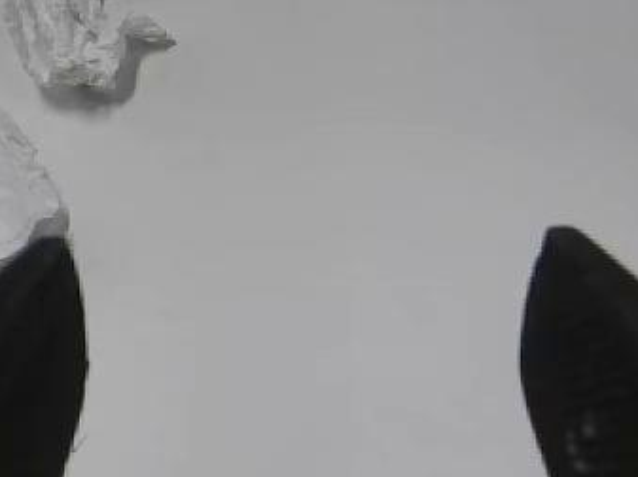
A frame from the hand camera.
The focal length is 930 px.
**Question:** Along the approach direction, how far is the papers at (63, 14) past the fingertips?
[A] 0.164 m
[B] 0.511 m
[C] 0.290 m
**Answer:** C

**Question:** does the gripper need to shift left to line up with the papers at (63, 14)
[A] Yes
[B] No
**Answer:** A

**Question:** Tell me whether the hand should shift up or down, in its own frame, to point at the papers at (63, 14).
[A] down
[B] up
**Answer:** A

